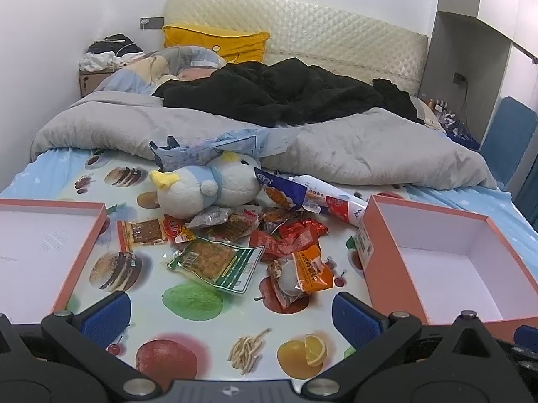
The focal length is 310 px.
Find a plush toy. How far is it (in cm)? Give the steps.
Pixel: (227, 181)
Opposite edges: (157, 198), (254, 172)
Apparent size = √((254 - 157)² + (198 - 172)²) = 100 px
Real size ≈ 19.9 cm
Depth = focal length · real size / apparent size = 310 · 19.9 / 100 = 61.7 cm
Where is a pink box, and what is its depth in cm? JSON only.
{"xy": [16, 262], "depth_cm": 47.2}
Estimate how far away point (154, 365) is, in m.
0.368
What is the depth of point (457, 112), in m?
1.789
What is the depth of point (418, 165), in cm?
76.7
